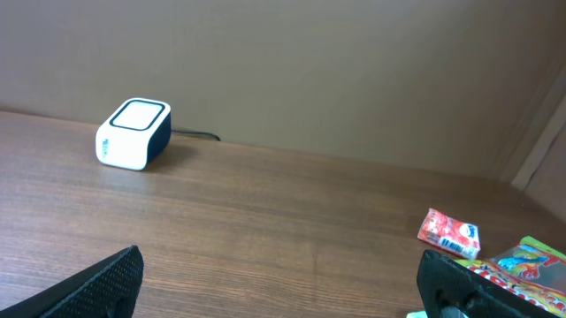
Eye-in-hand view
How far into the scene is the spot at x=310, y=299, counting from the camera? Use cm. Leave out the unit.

30.0

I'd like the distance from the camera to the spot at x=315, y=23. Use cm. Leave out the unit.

52.8

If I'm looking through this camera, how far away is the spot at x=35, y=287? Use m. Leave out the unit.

0.269

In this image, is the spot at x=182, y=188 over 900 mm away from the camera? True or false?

false

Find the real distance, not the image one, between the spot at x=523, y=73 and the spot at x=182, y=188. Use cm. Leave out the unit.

67.6

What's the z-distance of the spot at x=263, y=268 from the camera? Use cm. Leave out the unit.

32.8

